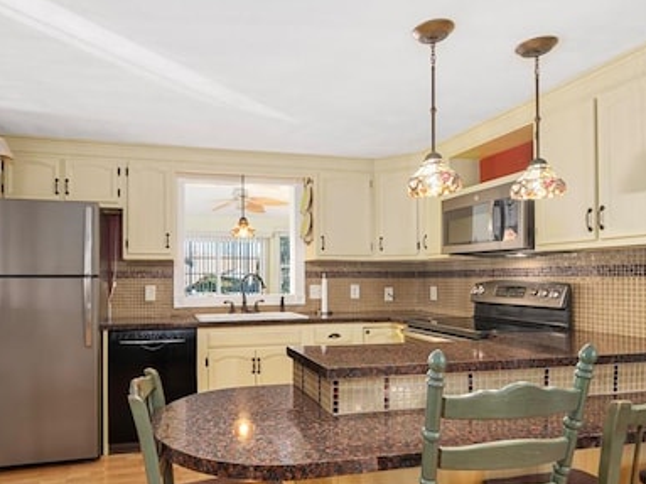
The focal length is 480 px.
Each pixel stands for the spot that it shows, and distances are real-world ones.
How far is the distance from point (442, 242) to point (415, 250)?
467 mm

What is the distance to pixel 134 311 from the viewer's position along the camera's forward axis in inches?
147

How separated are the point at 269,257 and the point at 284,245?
53.6 inches

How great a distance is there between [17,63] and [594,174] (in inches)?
113

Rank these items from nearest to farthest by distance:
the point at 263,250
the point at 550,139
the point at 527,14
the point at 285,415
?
the point at 285,415, the point at 527,14, the point at 550,139, the point at 263,250

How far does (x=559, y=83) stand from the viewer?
273 centimetres

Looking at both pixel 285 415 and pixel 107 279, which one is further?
pixel 107 279

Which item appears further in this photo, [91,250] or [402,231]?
[402,231]

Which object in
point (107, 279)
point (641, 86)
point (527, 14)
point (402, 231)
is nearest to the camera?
point (527, 14)

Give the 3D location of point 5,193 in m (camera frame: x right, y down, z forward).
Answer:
(-2.32, -0.36, 3.18)

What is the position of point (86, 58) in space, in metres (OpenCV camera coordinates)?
(-1.11, -0.86, 2.08)

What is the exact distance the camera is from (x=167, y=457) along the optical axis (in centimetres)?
135

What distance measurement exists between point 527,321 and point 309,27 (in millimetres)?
2306

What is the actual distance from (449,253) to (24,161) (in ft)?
10.5

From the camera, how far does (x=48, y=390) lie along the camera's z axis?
2891 mm

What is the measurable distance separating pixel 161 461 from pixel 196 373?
2106 millimetres

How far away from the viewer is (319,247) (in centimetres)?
421

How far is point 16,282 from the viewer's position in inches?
111

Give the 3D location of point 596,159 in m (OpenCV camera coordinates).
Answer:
(1.32, -0.41, 2.58)

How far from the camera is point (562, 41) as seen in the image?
224 cm

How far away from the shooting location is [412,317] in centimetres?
410

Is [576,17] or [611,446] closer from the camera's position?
[611,446]

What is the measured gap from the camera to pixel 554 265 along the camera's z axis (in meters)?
3.32
